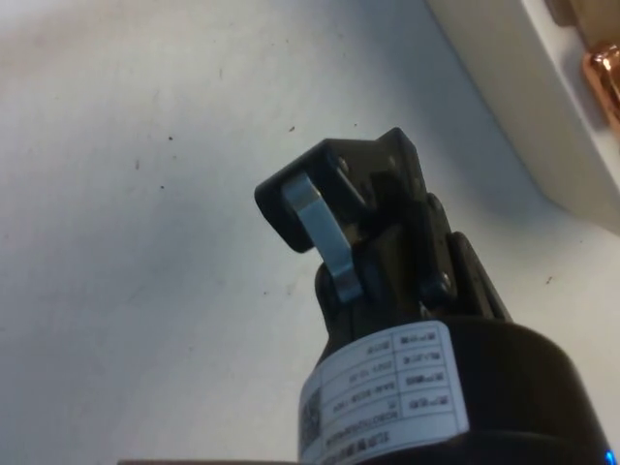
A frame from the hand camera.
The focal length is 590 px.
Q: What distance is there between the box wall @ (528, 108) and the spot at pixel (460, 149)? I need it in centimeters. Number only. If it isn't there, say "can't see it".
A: 7.9
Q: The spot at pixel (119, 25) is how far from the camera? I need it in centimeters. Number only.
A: 32.1
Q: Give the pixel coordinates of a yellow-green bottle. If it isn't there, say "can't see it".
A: can't see it
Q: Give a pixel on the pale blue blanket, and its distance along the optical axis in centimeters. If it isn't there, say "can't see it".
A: can't see it
